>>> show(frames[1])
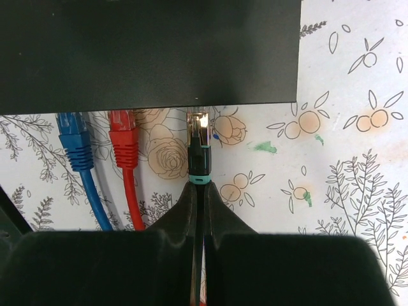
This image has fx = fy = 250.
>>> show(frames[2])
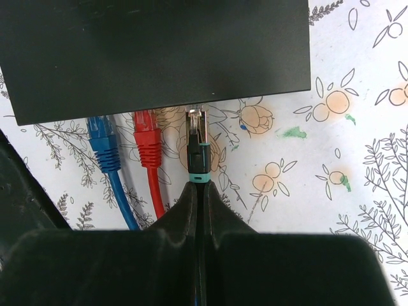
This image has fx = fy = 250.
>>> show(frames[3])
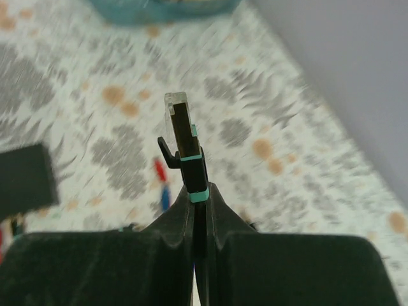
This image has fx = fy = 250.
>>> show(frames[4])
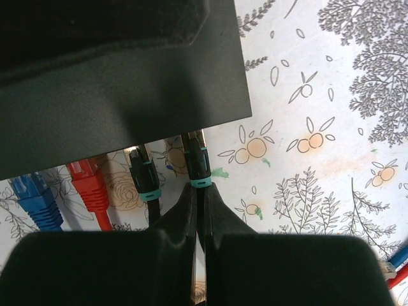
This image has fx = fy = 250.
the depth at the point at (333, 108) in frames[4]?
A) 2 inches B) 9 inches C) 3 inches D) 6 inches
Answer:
D) 6 inches
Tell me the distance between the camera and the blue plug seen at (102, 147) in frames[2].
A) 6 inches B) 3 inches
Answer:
A) 6 inches
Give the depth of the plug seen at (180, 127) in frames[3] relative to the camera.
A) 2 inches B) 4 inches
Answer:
B) 4 inches
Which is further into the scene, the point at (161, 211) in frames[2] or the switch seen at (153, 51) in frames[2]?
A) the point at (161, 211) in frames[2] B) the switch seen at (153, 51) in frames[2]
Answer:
A) the point at (161, 211) in frames[2]
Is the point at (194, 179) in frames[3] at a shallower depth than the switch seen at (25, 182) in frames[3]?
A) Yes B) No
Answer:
A) Yes
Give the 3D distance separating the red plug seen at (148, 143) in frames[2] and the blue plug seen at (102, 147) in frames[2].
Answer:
1 inch
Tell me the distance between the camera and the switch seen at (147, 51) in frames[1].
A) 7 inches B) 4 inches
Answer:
B) 4 inches
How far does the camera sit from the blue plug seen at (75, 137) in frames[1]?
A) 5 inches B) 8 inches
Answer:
A) 5 inches
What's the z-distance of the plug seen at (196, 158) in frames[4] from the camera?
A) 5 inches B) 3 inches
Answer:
A) 5 inches
